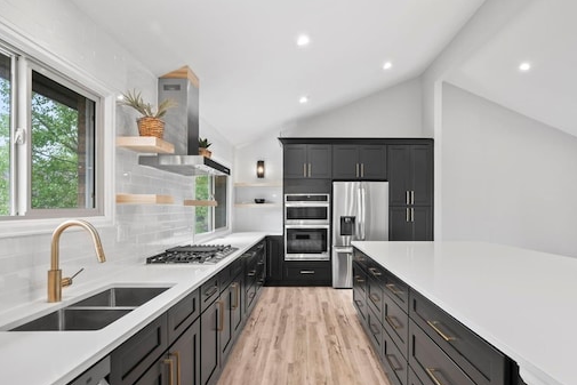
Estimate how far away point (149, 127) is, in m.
2.395
